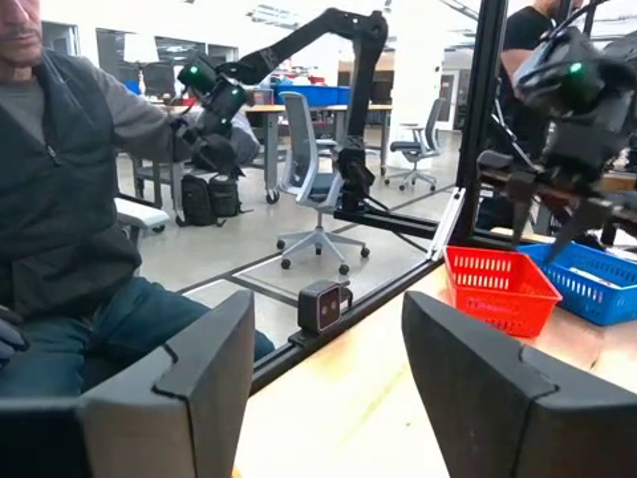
Which of these is closer to the viewer: pixel (x=37, y=351) or pixel (x=405, y=28)?
A. pixel (x=37, y=351)
B. pixel (x=405, y=28)
A
Quick one: depth of the person @ (x=17, y=199)?
A. 1.276 meters
B. 0.379 meters
C. 0.696 meters
D. 0.207 meters
C
How far does the camera sit from pixel (x=420, y=81)?
A. 2.525 meters
B. 5.089 meters
B
Checking: how far is pixel (x=215, y=262) from my camera right now?
A. 2.936 meters
B. 5.079 meters
A
depth of pixel (x=554, y=41)
A. 0.490 meters
B. 0.933 meters
A
